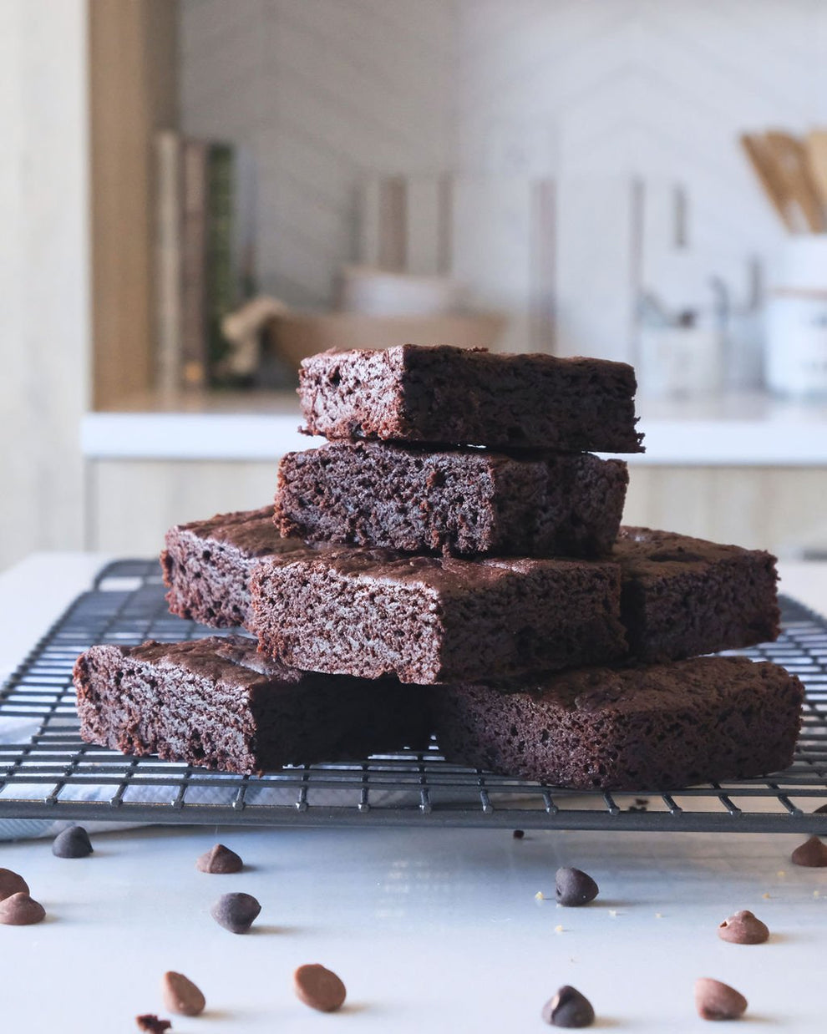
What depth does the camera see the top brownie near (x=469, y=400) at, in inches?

~18.4 inches.

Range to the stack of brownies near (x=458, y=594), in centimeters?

~43.2 centimeters.

